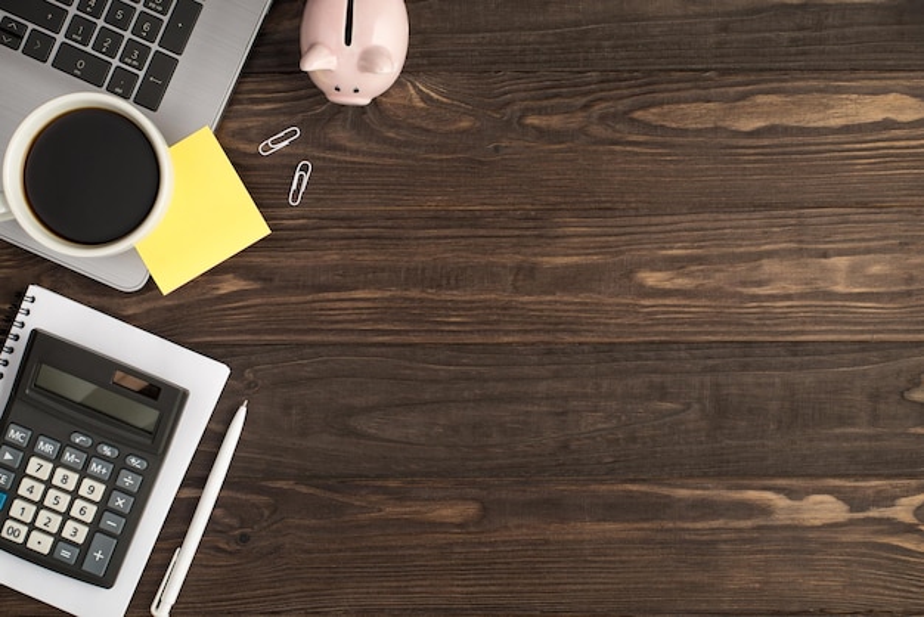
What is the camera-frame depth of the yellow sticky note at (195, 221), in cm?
74.5
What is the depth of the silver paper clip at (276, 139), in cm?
75.9
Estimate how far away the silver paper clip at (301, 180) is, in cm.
76.0
